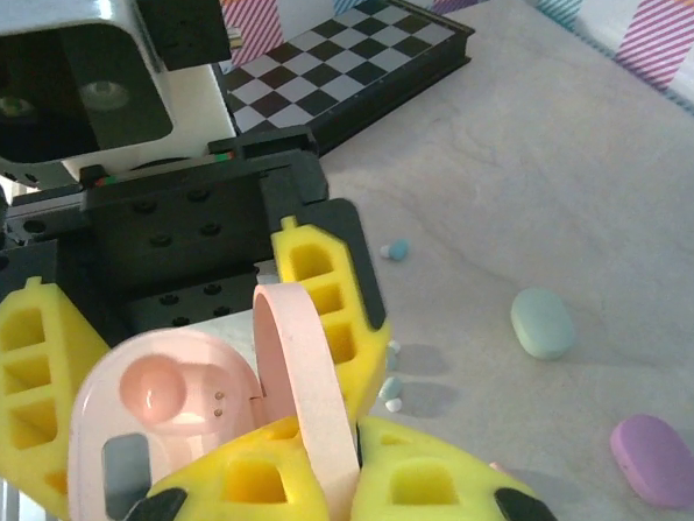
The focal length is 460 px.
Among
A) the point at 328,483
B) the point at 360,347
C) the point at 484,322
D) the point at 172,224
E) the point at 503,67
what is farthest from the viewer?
the point at 503,67

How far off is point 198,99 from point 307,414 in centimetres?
9.7

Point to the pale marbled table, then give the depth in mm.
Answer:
(572, 162), 509 mm

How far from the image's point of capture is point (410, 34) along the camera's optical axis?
0.612m

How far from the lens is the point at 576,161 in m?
0.509

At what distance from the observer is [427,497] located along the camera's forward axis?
0.233 feet

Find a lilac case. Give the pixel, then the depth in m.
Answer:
[657, 459], 0.306 m

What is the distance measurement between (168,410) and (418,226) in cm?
39.4

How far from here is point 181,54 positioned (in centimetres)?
10.2

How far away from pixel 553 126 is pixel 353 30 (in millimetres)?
295

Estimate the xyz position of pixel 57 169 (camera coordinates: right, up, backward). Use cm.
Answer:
(-9.5, 3.0, -14.7)

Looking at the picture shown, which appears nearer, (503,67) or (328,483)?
(328,483)

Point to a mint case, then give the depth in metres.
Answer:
(543, 323), 0.370 metres

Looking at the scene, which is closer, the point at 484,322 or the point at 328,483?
the point at 328,483

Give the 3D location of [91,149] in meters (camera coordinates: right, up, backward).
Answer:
(-0.059, 0.026, -0.104)

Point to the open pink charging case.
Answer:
[164,407]

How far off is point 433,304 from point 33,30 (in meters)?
0.375

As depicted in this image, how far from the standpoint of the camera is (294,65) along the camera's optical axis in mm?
592

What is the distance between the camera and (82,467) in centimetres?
8.7

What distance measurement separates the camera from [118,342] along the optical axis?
5.79 inches

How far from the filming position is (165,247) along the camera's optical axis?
0.477ft
